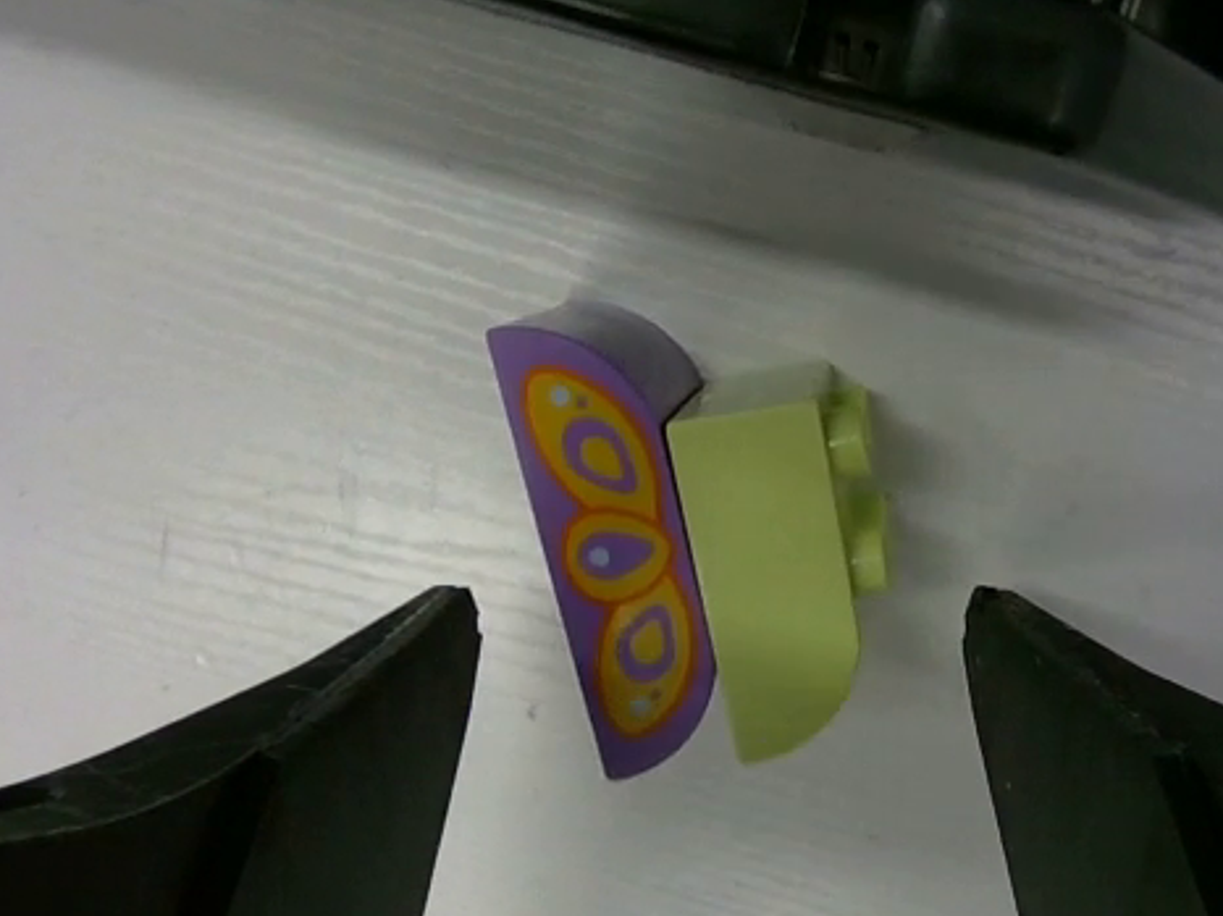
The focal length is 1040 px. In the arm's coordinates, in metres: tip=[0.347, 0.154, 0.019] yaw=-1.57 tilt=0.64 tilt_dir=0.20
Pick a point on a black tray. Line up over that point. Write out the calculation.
Black tray: at (1019, 35)
Going straight down, the gripper lands at: (715, 610)
Offset right in the image ~ 0.032 m
Offset up in the image ~ 0.066 m
Image right, in the arm's axes = (cos(yaw), sin(yaw)) = (cos(-1.57), sin(-1.57)) = (0.001, -1.000)
Image up, in the arm's axes = (-sin(yaw), cos(yaw)) = (1.000, 0.001)
Move = offset right * image right + offset up * image up = 0.032 * (0.001, -1.000) + 0.066 * (1.000, 0.001) = (0.066, -0.032) m
Goal = tip + move = (0.347, 0.154) + (0.066, -0.032) = (0.413, 0.122) m
Length of the move = sqrt(0.066**2 + (-0.032)**2) = 0.073 m
Lined up already (within 0.02 m)? 0.073 >= 0.02, so no
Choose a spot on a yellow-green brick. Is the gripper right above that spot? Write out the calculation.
Yellow-green brick: at (786, 515)
Going straight down, the gripper lands at: (715, 610)
Offset right in the image ~ 0.012 m
Offset up in the image ~ 0.018 m
Image right, in the arm's axes = (cos(yaw), sin(yaw)) = (cos(-1.57), sin(-1.57)) = (0.001, -1.000)
Image up, in the arm's axes = (-sin(yaw), cos(yaw)) = (1.000, 0.001)
Move = offset right * image right + offset up * image up = 0.012 * (0.001, -1.000) + 0.018 * (1.000, 0.001) = (0.018, -0.012) m
Goal = tip + move = (0.347, 0.154) + (0.018, -0.012) = (0.365, 0.142) m
Length of the move = sqrt(0.018**2 + (-0.012)**2) = 0.022 m
Lined up (within 0.02 m)? 0.022 >= 0.02, so no
